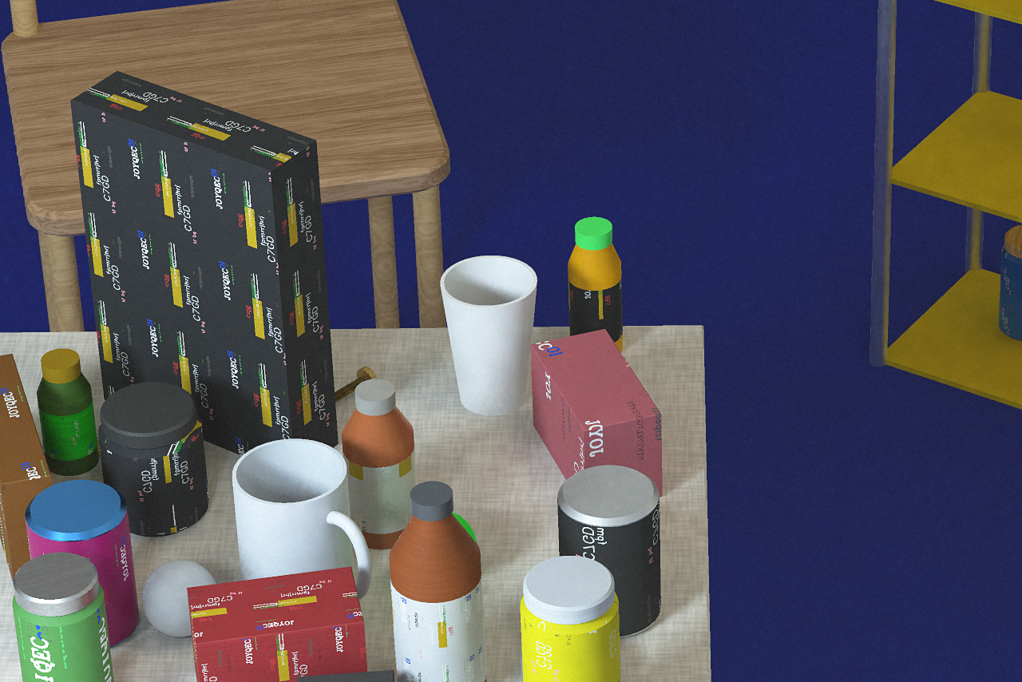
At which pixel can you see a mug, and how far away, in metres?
(296, 512), 2.693 metres

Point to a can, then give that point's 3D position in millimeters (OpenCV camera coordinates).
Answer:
[616, 536], at (76, 140, 2671)

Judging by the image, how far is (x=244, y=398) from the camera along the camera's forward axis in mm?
2900

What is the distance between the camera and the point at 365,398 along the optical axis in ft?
9.09

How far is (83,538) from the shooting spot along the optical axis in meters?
2.67

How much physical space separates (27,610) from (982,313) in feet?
6.62

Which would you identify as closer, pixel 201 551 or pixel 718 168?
pixel 201 551

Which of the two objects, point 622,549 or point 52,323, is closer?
point 622,549

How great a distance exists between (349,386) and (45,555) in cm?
44.1

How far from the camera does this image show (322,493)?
2.78 m

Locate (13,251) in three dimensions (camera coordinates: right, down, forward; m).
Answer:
(-0.614, -0.111, 4.578)

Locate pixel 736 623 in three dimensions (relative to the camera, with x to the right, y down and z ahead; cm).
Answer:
(23.7, 29.7, 390.9)

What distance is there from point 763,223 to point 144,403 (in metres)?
1.85

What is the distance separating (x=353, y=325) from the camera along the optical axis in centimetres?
441.2

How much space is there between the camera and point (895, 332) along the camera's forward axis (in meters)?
4.36

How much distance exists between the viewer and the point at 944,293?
4.43 meters

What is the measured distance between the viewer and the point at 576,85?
487.5cm

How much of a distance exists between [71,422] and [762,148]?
1.97 m

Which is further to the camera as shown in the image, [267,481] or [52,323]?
[52,323]
